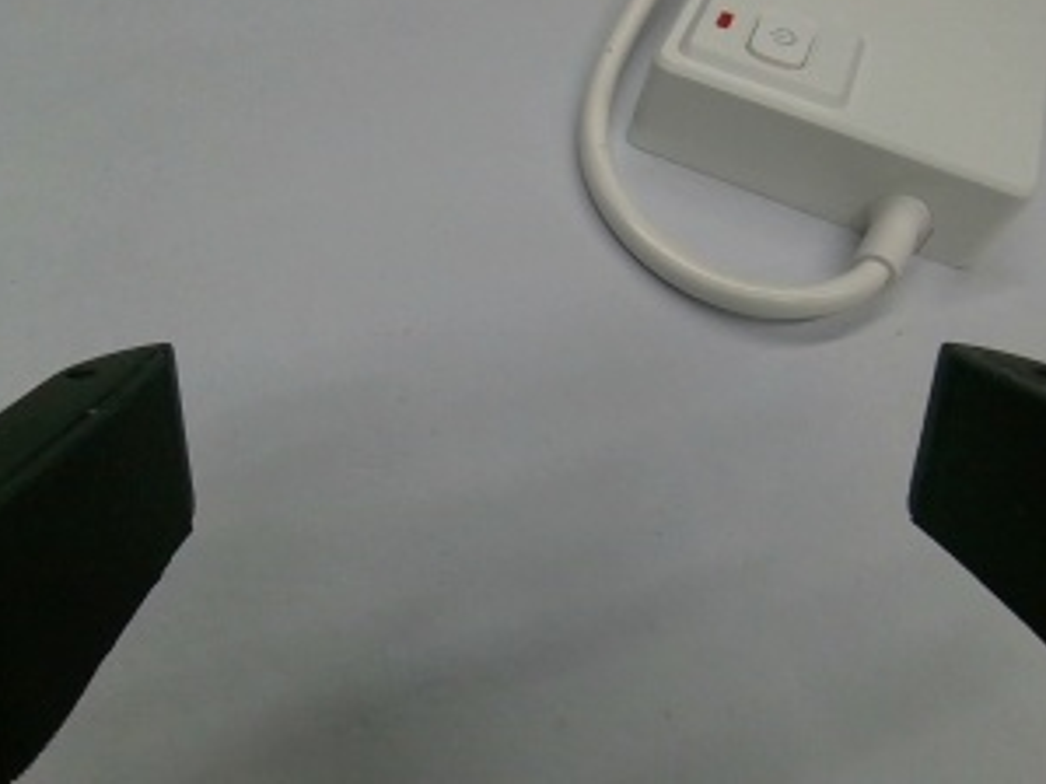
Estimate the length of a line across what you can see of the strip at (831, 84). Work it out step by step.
Actual span: about 9.0 cm
Opposite edges: (653, 64), (1045, 109)
Apparent span = sqrt((1045 - 653)^2 + (109 - 64)^2) = 395 px
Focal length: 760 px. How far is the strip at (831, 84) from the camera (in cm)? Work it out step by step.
Distance from the camera = focal length * actual span / apparent span = 760 * 9.0 / 395 = 17.3 cm
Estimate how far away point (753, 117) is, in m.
0.170
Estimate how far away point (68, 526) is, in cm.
6.8
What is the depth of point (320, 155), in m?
0.180
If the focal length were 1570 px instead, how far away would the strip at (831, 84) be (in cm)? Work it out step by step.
Distance from the camera = focal length * actual span / apparent span = 1570 * 9.0 / 395 = 35.8 cm
